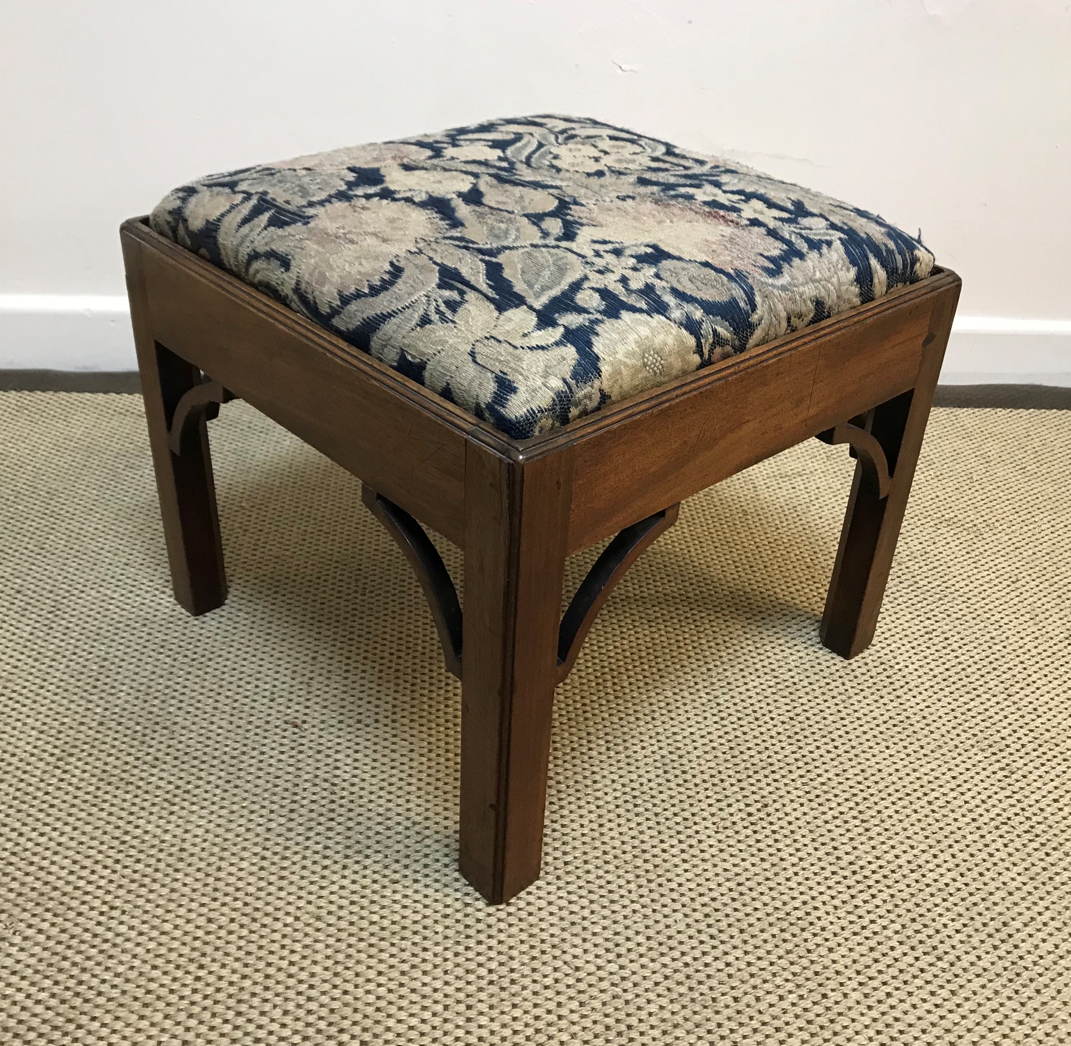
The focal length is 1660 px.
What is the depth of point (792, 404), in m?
1.429
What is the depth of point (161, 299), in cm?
154.0
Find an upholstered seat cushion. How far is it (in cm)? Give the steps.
Position in the image: (538, 260)
Edges: (152, 223), (928, 271)
Apparent size = sqrt((928 - 152)^2 + (271 - 223)^2) = 777 px
Physical size: about 65.7 cm
Distance from the camera = focal length * physical size / apparent size = 1660 * 65.7 / 777 = 140.4 cm
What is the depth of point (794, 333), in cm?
140.5
